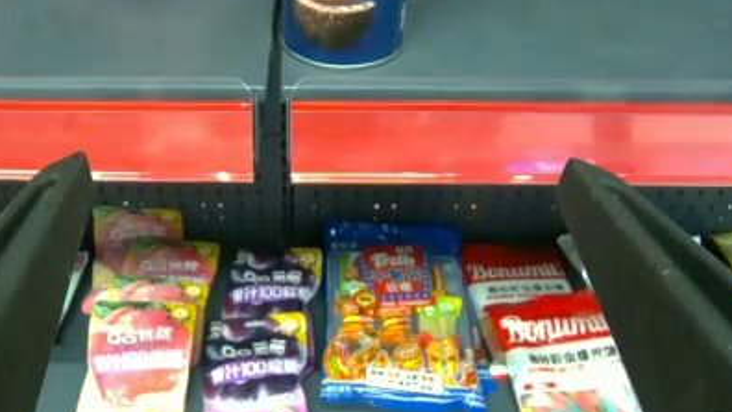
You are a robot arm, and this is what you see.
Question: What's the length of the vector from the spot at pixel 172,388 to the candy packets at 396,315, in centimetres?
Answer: 24.5 cm

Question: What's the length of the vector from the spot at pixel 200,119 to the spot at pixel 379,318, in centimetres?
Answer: 41.1 cm

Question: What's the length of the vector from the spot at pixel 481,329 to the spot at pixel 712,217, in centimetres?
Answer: 37.4 cm

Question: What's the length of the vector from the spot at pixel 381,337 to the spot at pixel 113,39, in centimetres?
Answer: 42.0 cm

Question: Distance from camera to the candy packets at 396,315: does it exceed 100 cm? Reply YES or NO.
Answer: NO

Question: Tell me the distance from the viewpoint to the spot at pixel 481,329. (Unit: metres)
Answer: 0.672 m

